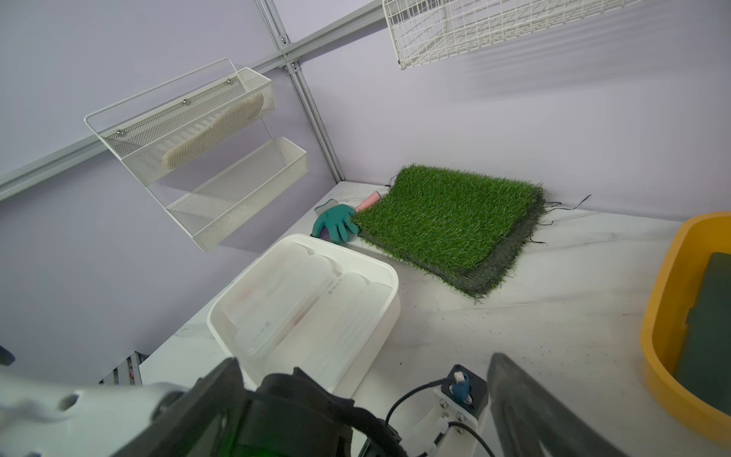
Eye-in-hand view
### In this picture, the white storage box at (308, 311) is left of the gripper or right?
left

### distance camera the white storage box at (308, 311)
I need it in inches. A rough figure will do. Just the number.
19

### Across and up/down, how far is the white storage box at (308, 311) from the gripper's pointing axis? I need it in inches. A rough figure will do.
left 4 and down 11

